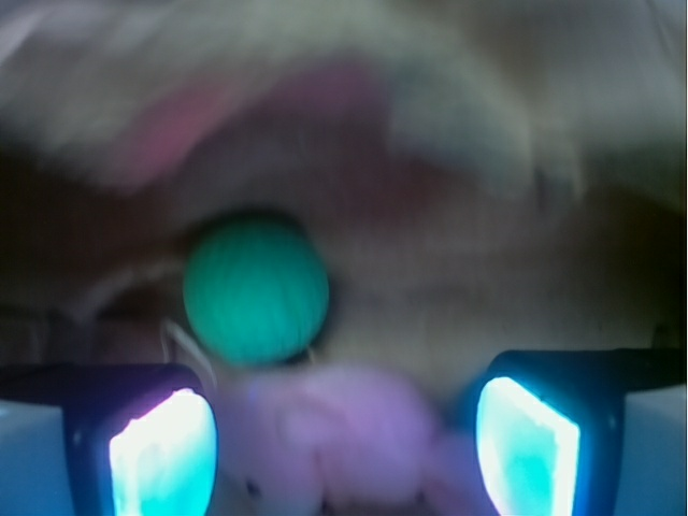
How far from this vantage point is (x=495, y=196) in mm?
124

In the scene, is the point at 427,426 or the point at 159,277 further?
the point at 159,277

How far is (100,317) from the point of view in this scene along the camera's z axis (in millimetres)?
123

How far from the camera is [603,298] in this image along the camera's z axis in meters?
0.12

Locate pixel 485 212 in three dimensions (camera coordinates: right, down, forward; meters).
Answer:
(0.056, -0.018, 0.125)

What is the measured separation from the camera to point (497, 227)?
0.409 feet

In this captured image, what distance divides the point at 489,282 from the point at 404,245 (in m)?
0.03

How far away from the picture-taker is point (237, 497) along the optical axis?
87 mm

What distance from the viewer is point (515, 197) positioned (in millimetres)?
124

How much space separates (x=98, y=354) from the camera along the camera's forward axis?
0.12 m

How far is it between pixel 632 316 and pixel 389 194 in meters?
0.10

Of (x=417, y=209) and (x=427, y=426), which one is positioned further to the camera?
(x=417, y=209)

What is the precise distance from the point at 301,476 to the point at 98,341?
3.48 inches

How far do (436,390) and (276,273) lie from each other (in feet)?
0.22

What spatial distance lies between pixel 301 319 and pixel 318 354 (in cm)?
2.8

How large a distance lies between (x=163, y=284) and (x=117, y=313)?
2.0 centimetres

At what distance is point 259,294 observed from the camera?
3.89 inches

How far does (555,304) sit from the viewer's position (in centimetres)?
12.2

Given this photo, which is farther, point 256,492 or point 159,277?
point 159,277

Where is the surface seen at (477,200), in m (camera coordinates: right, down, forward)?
(0.053, -0.022, 0.124)

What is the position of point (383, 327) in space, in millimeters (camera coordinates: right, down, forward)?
(20, 22, 124)
